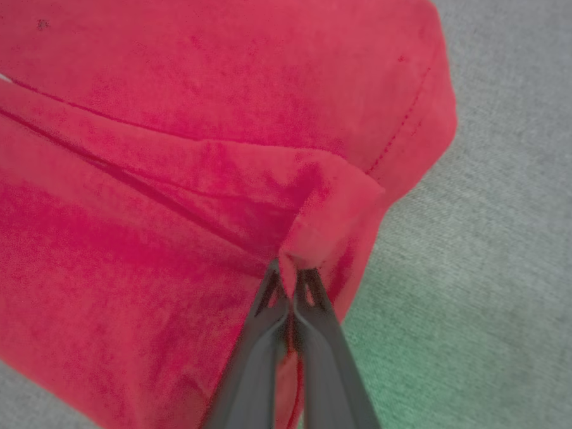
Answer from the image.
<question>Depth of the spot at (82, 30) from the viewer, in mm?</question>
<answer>121 mm</answer>
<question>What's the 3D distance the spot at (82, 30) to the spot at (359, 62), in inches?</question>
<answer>4.4 in</answer>
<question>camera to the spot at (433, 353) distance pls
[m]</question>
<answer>0.113 m</answer>
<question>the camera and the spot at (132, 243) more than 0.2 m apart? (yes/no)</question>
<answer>no</answer>
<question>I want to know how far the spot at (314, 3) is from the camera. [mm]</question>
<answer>130 mm</answer>
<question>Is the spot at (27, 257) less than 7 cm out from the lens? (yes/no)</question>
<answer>no</answer>
